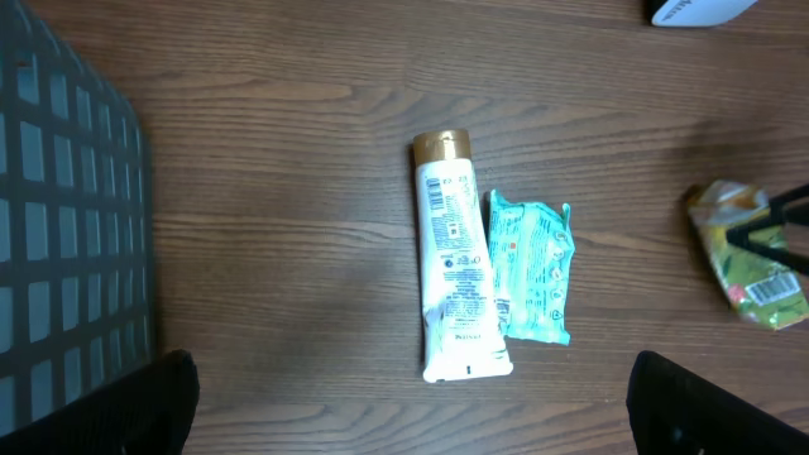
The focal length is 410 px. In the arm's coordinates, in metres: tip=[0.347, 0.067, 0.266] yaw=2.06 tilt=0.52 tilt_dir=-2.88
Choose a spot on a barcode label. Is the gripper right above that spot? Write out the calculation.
Barcode label: pixel (774, 291)
Spot straight below the gripper: (364, 281)
Offset right in the image: about 0.357 m
Offset up in the image: about -0.004 m
Image right, in the arm's axes = (cos(yaw), sin(yaw)) = (cos(2.06), sin(2.06)) = (-0.470, 0.883)
Image up, in the arm's axes = (-sin(yaw), cos(yaw)) = (-0.883, -0.470)
Move = offset right * image right + offset up * image up = 0.357 * (-0.470, 0.883) + (-0.004) * (-0.883, -0.470) = (-0.164, 0.317) m
Target = tip + move = (0.347, 0.067) + (-0.164, 0.317) = (0.183, 0.384) m
Length of the move = sqrt((-0.164)^2 + 0.317^2) = 0.357 m
Lined up (within 0.02 m)? 0.357 >= 0.02, so no
